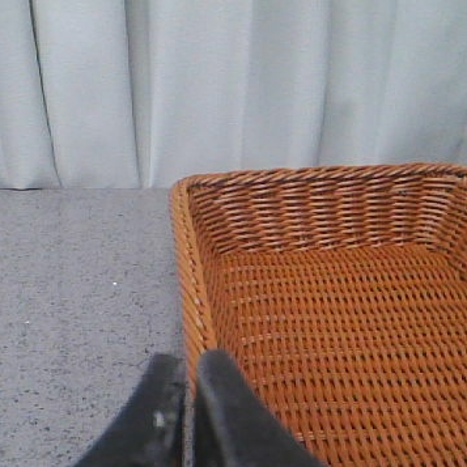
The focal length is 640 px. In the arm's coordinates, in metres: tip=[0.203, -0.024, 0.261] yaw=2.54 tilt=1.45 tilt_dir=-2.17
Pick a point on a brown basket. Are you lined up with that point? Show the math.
Brown basket: at (317, 187)
Going straight down, the gripper lands: below the picture
Gap right in the picture ≈ 0.109 m
Gap up in the picture ≈ 0.375 m
Picture right, in the arm's axes = (cos(yaw), sin(yaw)) = (cos(2.54), sin(2.54)) = (-0.824, 0.566)
Picture up, in the arm's axes = (-sin(yaw), cos(yaw)) = (-0.566, -0.824)
Move = gap right × picture right + gap up × picture up = 0.109 × (-0.824, 0.566) + 0.375 × (-0.566, -0.824) = (-0.302, -0.247) m
Target = tip + move = (0.203, -0.024) + (-0.302, -0.247) = (-0.099, -0.271) m
Distance to move = √((-0.302)² + (-0.247)²) = 0.390 m
Lined up (within 0.02 m)? 0.390 ≥ 0.02, so no
